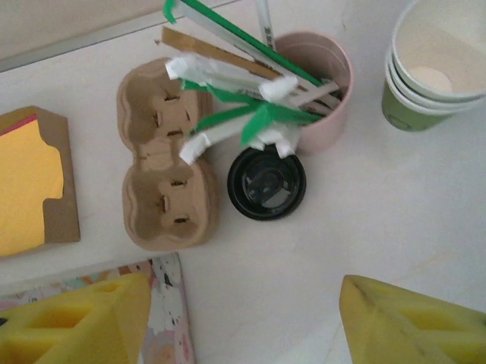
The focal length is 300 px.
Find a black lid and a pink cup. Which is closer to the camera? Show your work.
Black lid: at (266, 183), depth: about 35.4 cm
Pink cup: at (314, 52), depth: about 29.5 cm
Comparison: 29.5 < 35.4
Closer to the camera: pink cup
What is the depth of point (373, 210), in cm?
34.0
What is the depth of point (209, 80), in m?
0.220
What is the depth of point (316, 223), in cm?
35.7
